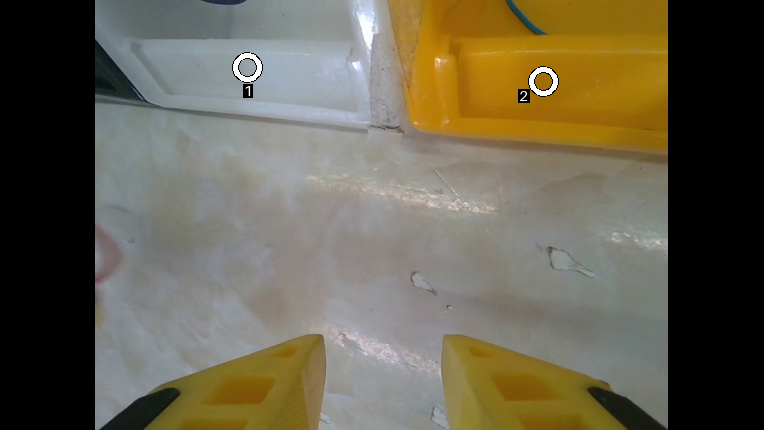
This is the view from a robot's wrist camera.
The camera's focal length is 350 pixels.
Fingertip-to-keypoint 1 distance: ten centimetres.
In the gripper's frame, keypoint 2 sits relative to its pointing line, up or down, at seven centimetres up.
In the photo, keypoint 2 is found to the right of the gripper.
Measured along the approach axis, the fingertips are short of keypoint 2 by two centimetres.
